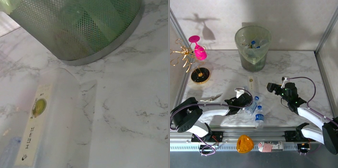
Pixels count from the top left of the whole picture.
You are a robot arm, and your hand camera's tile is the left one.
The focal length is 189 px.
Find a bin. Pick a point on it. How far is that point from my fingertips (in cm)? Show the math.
Where the fingertips would meet: pixel (89, 165), depth ≈ 9.3 cm
Bin: pixel (78, 19), depth ≈ 27.5 cm
Ahead = object depth - fingertip depth = 27.5 - 9.3 = 18.2 cm
Right of the fingertips ≈ -1.4 cm
Down from the fingertips ≈ -14.3 cm
Straight-line distance = sqrt(ahead^2 + right^2 + down^2) = sqrt(18.2^2 + (-1.4)^2 + (-14.3)^2) = 23.2 cm
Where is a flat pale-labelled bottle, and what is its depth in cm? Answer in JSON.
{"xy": [45, 139], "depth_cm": 24.5}
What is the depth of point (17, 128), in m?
0.38
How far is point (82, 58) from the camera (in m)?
0.34
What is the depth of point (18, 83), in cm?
46.9
